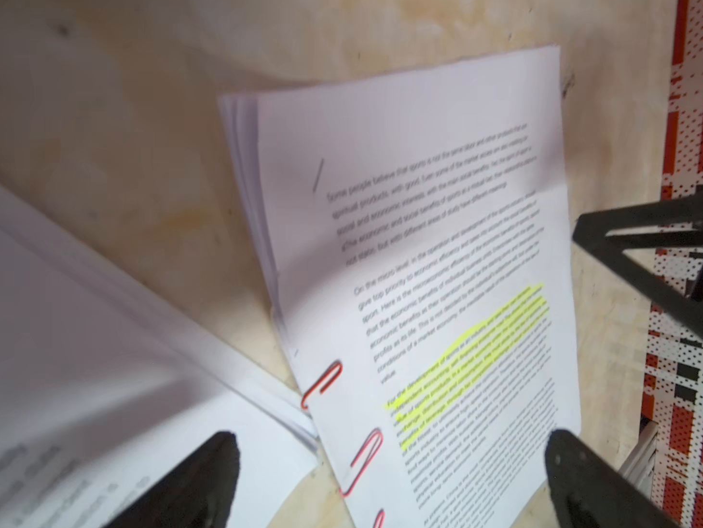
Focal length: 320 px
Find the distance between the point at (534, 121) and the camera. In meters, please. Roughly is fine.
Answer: 0.19 meters
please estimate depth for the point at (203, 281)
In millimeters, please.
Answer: 113 millimeters
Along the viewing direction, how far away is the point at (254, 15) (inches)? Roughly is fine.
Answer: 4 inches
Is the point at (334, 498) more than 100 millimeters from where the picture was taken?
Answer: yes
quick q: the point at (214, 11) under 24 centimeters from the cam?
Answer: yes
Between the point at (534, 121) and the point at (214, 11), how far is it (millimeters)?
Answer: 175 millimeters
